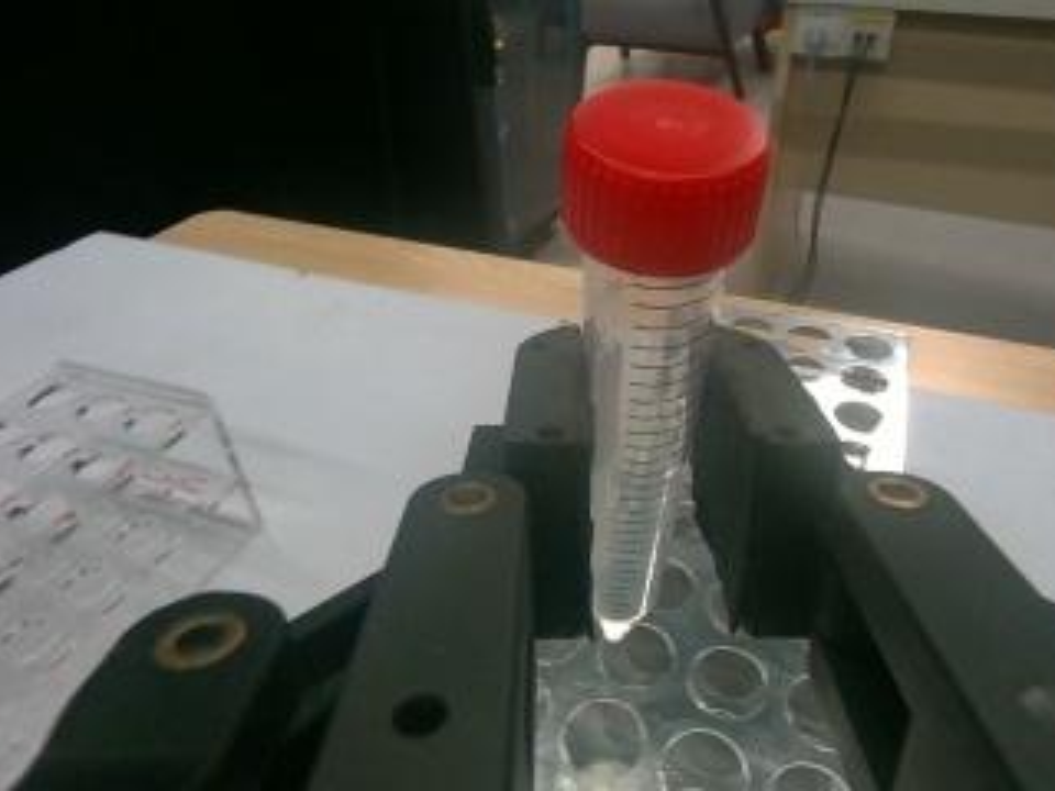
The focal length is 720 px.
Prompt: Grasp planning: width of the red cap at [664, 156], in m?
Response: Roughly 0.020 metres.

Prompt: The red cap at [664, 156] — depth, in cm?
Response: Roughly 6.8 centimetres.

